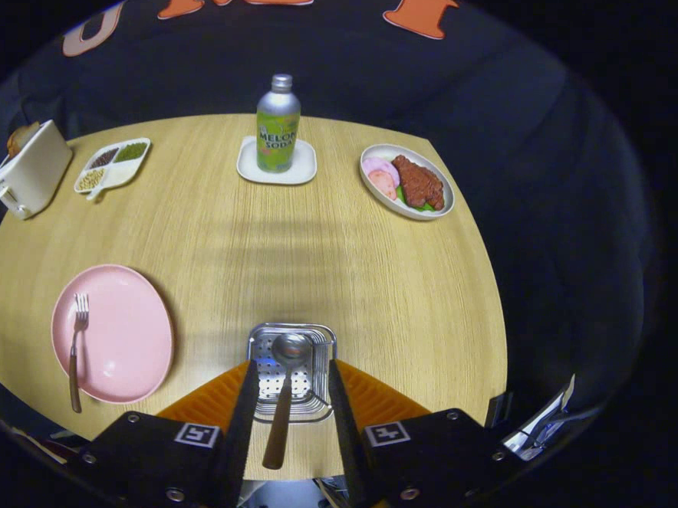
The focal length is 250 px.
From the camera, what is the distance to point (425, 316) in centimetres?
34.0

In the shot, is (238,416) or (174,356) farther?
(174,356)

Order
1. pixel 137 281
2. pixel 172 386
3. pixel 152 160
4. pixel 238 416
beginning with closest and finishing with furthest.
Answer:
pixel 238 416, pixel 172 386, pixel 137 281, pixel 152 160

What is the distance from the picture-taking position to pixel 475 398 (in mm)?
297

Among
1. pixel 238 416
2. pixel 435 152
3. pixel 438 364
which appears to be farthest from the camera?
pixel 435 152

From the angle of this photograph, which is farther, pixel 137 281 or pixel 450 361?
pixel 450 361

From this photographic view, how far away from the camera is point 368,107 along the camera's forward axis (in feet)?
1.794

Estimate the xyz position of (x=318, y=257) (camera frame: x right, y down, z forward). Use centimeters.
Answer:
(-2.7, 0.5, 34.1)

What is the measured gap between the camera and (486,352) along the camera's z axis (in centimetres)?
34.1

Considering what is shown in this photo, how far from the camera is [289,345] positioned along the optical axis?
26.1 centimetres

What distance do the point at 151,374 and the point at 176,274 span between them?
153 millimetres

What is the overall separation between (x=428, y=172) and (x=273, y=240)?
0.344m

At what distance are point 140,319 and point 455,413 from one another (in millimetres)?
326

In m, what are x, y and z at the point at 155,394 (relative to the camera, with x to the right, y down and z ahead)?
(-0.207, 0.193, 0.190)

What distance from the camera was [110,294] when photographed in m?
0.223

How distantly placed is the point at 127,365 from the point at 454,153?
939 mm

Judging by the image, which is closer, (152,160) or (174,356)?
(174,356)

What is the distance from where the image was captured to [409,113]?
563 mm

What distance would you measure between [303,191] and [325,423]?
1.249 ft

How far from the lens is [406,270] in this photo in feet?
1.209

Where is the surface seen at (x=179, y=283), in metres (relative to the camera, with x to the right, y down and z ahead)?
(-0.199, 0.043, 0.270)

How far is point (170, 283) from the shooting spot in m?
0.266

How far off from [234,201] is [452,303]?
0.382 metres
